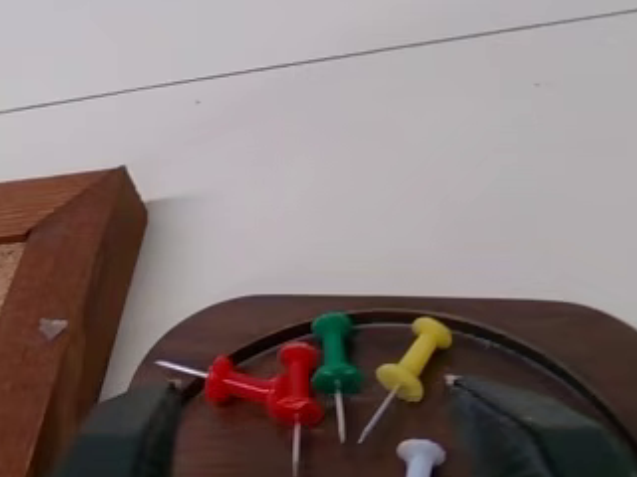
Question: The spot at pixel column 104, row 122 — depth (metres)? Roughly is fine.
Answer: 0.21

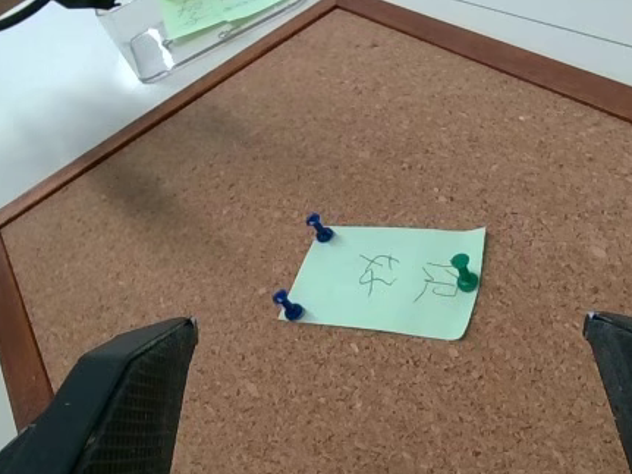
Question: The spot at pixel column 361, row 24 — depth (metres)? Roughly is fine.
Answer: 0.38

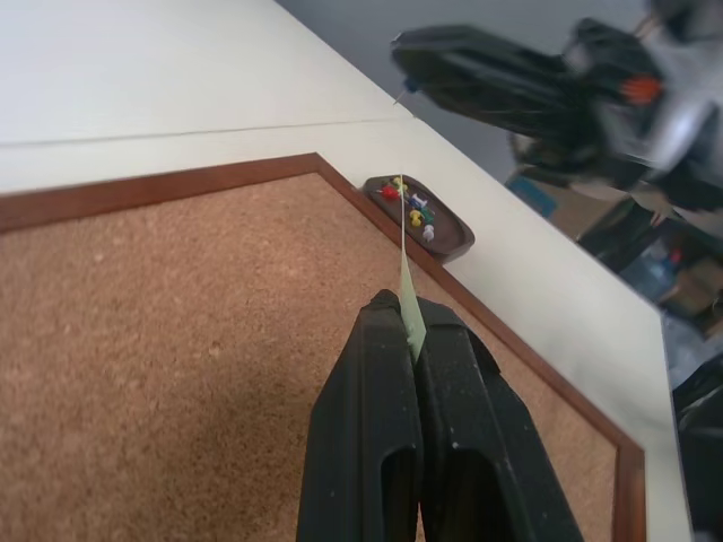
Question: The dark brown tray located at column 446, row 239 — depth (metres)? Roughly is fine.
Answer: 0.35

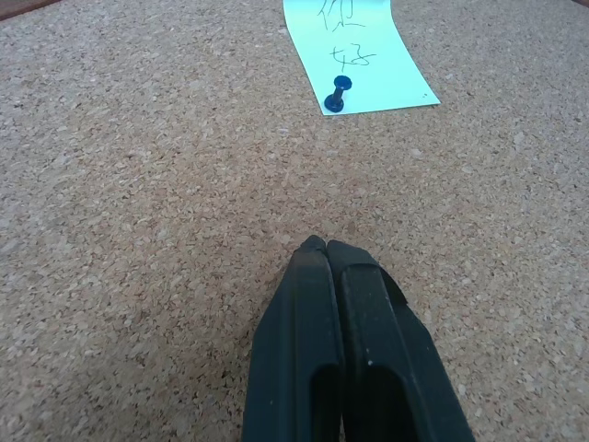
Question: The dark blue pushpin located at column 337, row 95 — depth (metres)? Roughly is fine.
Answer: 0.14

